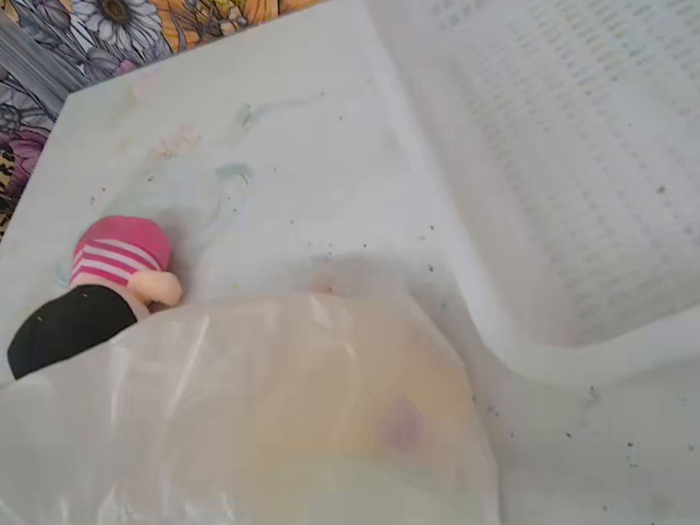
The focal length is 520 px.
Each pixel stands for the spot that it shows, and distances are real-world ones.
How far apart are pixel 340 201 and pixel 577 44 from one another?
0.191m

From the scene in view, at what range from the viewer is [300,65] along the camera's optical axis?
544mm

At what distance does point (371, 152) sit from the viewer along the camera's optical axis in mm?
438

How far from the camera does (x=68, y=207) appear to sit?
636 millimetres

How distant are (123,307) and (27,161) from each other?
0.516 meters

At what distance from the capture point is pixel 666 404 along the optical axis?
259 mm

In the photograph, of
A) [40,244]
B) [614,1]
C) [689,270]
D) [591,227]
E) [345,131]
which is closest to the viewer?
[689,270]

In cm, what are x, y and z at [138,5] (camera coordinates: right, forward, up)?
(-26.8, 67.9, 29.5)

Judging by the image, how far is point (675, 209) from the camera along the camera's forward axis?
0.988 ft

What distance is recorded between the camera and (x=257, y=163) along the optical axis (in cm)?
50.3

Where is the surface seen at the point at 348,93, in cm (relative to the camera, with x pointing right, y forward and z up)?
(-0.4, 48.8, 13.7)

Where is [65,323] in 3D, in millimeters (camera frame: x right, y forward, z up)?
(-216, 374, -44)

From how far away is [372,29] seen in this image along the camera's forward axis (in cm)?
33.2

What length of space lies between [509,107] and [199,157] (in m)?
0.318

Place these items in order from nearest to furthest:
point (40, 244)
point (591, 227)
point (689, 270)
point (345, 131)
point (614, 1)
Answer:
point (689, 270), point (591, 227), point (614, 1), point (345, 131), point (40, 244)

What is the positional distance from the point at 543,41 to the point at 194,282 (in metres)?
0.327

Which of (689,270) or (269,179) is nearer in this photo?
(689,270)

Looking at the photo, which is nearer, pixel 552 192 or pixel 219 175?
pixel 552 192

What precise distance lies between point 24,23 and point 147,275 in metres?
0.530

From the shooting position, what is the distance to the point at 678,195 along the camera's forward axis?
30.4 centimetres

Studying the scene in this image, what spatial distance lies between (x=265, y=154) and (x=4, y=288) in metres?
0.393

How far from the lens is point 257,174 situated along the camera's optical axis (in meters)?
0.494
